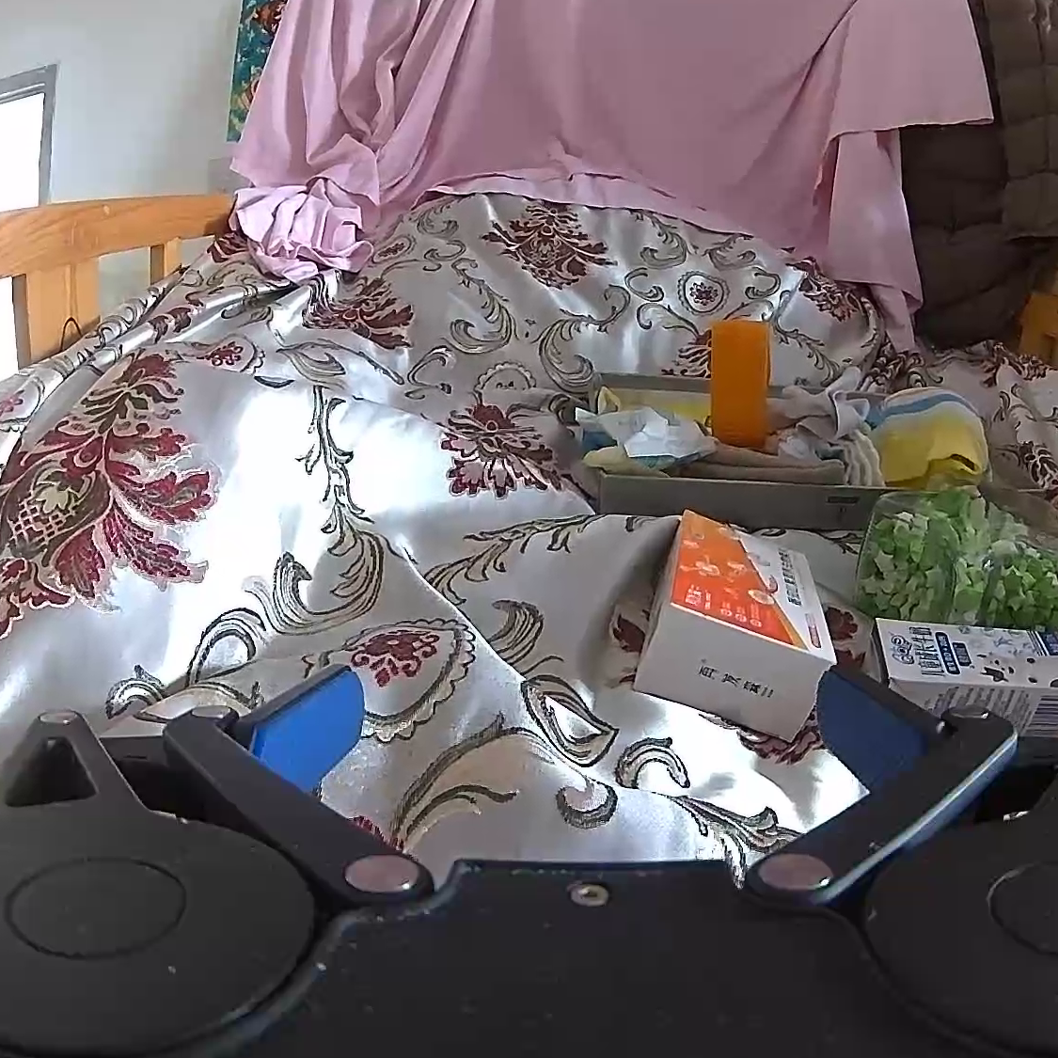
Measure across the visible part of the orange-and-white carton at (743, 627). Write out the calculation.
True size ≈ 8.1 cm
Edges: (656, 598), (835, 659)
Apparent size = √((835 - 656)² + (659 - 598)²) = 189 px
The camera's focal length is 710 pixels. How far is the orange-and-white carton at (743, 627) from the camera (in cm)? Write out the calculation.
Distance from the camera = focal length · true size / apparent size = 710 · 8.1 / 189 = 30.4 cm
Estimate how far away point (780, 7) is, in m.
1.016
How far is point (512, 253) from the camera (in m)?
0.804
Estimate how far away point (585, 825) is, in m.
0.195
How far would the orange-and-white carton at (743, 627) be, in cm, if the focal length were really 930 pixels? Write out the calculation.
Distance from the camera = focal length · true size / apparent size = 930 · 8.1 / 189 = 39.9 cm
